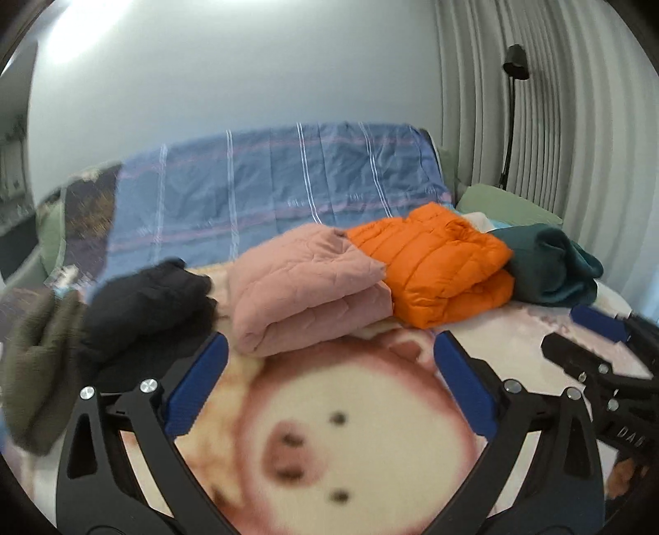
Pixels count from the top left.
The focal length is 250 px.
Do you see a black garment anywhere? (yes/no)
yes
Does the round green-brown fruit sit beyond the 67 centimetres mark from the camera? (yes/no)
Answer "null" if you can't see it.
null
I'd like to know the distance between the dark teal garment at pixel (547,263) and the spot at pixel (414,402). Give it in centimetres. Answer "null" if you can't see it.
30.4
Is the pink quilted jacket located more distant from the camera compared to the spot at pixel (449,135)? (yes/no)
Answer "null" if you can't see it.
no
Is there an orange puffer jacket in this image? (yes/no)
yes
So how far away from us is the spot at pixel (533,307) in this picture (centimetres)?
33.3
